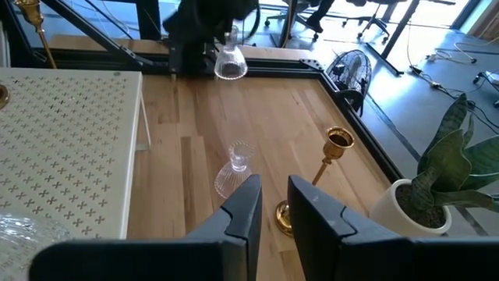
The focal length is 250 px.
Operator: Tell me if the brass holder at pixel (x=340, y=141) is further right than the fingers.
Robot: Yep
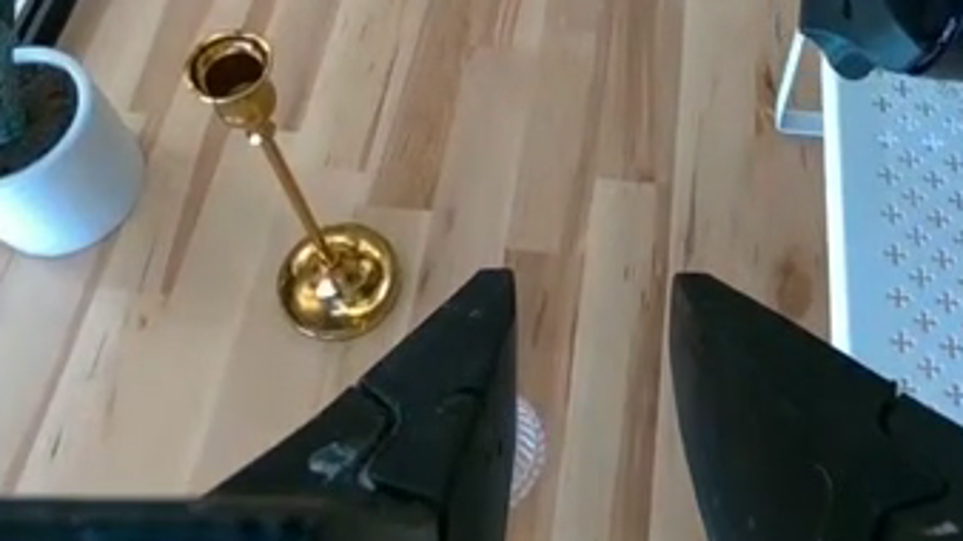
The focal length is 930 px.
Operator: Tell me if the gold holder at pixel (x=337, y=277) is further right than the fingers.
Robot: Nope
